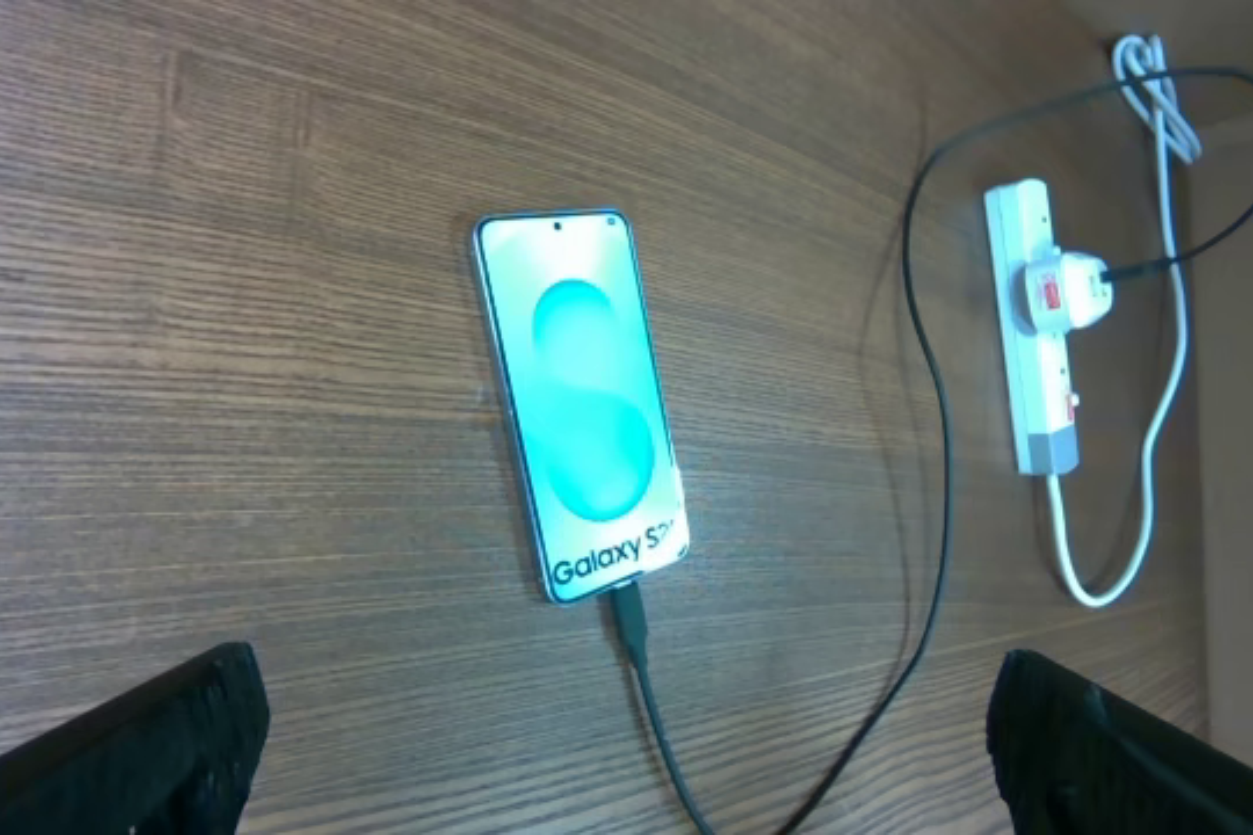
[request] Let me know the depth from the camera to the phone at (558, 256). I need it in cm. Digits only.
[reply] 28.5
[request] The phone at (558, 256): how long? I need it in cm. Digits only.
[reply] 14.4
